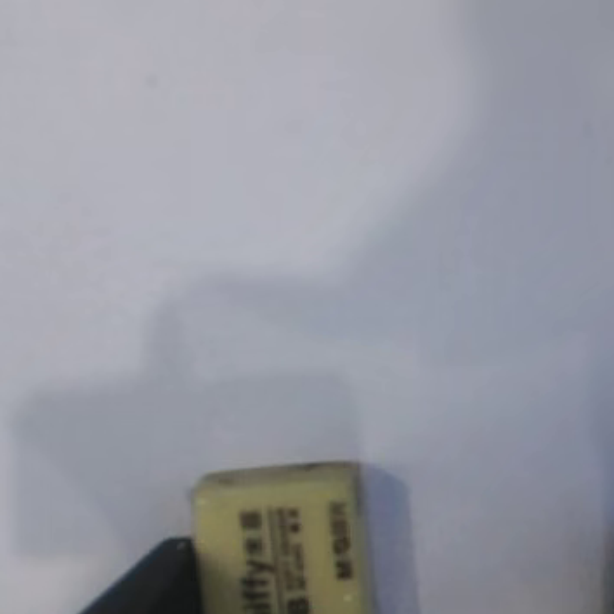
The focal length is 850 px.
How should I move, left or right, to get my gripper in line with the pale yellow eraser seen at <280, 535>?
left
